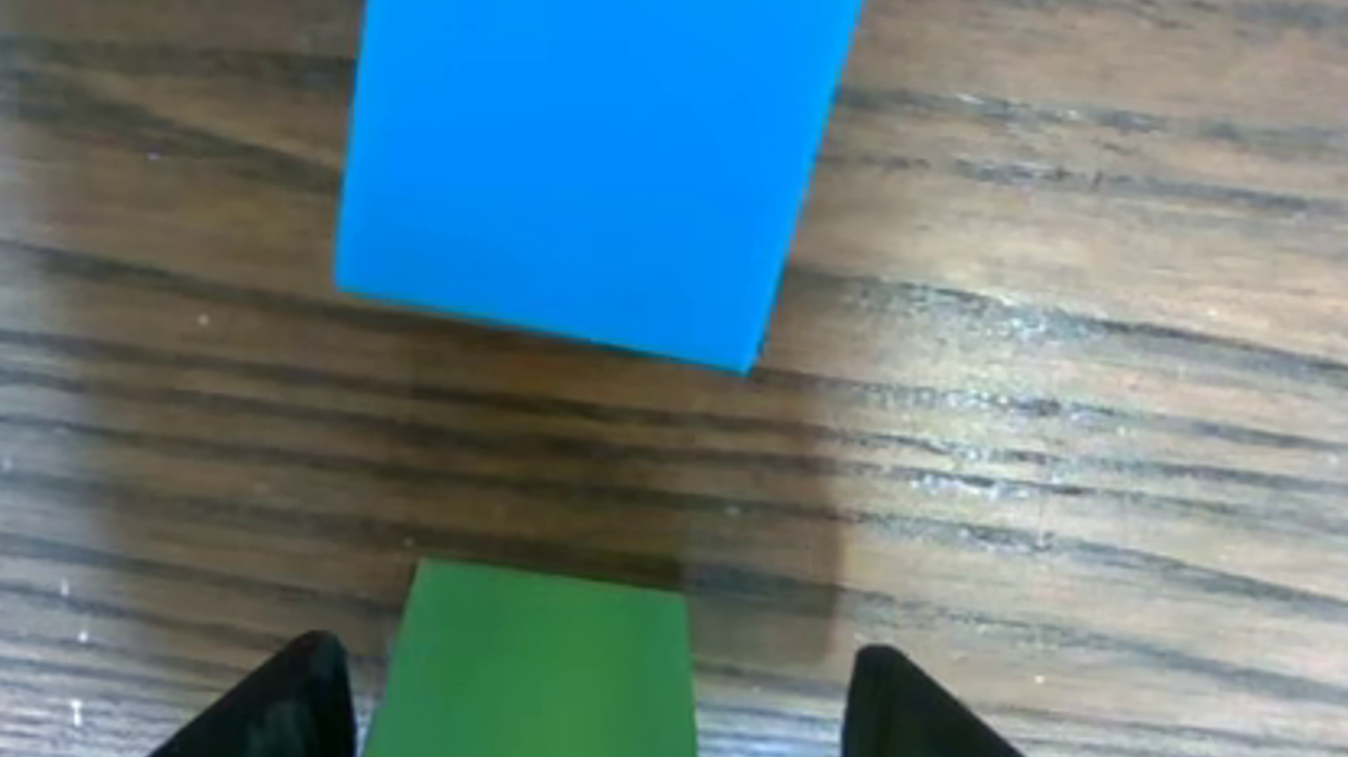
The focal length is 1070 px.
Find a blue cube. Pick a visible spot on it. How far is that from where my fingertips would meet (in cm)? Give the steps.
Where the fingertips would meet: at (592, 695), depth: about 9.9 cm
Blue cube: at (612, 14), depth: about 5.7 cm
Ahead = object depth - fingertip depth = 5.7 - 9.9 = -4.2 cm
Right of the fingertips: about 0.1 cm
Down from the fingertips: about -5.0 cm
Total distance = sqrt(ahead^2 + right^2 + down^2) = sqrt((-4.2)^2 + 0.1^2 + (-5.0)^2) = 6.5 cm
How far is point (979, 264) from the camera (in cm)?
9.0
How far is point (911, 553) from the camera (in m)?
0.10
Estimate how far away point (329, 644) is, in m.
0.09
